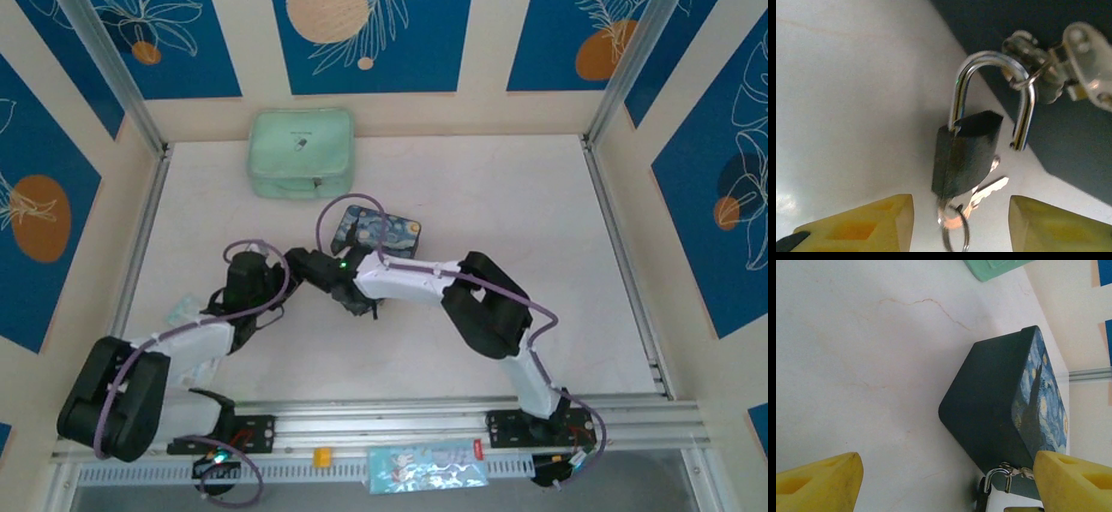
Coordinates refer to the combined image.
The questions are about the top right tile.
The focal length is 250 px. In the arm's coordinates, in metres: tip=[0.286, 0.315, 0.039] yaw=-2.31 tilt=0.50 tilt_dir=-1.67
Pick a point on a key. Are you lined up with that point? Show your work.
Key: at (981, 193)
Where the gripper would land: (958, 202)
Offset right in the image ≈ 0.020 m
Offset up in the image ≈ -0.009 m, after correcting for the viewing angle (in raw pixels, the point is above the landing spot)
Image right, in the arm's axes = (cos(yaw), sin(yaw)) = (cos(-2.31), sin(-2.31)) = (-0.674, -0.739)
Image up, in the arm's axes = (-sin(yaw), cos(yaw)) = (0.739, -0.674)
Move = offset right × image right + offset up × image up = 0.020 × (-0.674, -0.739) + (-0.009) × (0.739, -0.674) = (-0.020, -0.009) m
Goal = tip + move = (0.286, 0.315) + (-0.020, -0.009) = (0.266, 0.306) m
Length of the move = √((-0.020)² + (-0.009)²) = 0.022 m
Lined up (within 0.02 m)? 0.022 ≥ 0.02, so no
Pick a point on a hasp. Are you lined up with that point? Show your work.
Hasp: at (1086, 67)
Where the gripper would land: (958, 202)
Offset right in the image ≈ 0.012 m
Offset up in the image ≈ 0.051 m
Image right, in the arm's axes = (cos(yaw), sin(yaw)) = (cos(-2.31), sin(-2.31)) = (-0.674, -0.739)
Image up, in the arm's axes = (-sin(yaw), cos(yaw)) = (0.739, -0.674)
Move = offset right × image right + offset up × image up = 0.012 × (-0.674, -0.739) + 0.051 × (0.739, -0.674) = (0.030, -0.043) m
Goal = tip + move = (0.286, 0.315) + (0.030, -0.043) = (0.316, 0.272) m
Length of the move = √(0.030² + (-0.043)²) = 0.052 m
Lined up (within 0.02 m)? 0.052 ≥ 0.02, so no
